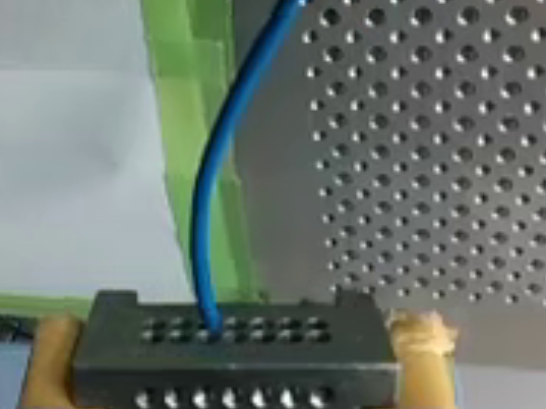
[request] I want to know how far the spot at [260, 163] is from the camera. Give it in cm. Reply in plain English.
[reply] The distance between the lens and the spot at [260, 163] is 47.9 centimetres.
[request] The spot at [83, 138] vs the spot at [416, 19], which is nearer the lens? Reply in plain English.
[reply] In the depth comparison of the spot at [83, 138] and the spot at [416, 19], the closer one is the spot at [416, 19].
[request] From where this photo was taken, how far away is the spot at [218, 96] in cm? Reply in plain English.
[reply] Seen from the camera, the spot at [218, 96] lies at a depth of 44.3 centimetres.
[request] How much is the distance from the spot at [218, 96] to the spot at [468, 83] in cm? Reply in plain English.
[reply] The straight-line distance between the spot at [218, 96] and the spot at [468, 83] is 11.7 centimetres.
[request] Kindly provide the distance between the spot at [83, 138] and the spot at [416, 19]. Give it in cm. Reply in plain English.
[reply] In the real scene, the spot at [83, 138] and the spot at [416, 19] are separated by 18.4 centimetres, point to point.
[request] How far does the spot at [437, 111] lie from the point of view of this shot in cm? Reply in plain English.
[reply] The distance between the lens and the spot at [437, 111] is 43.4 centimetres.
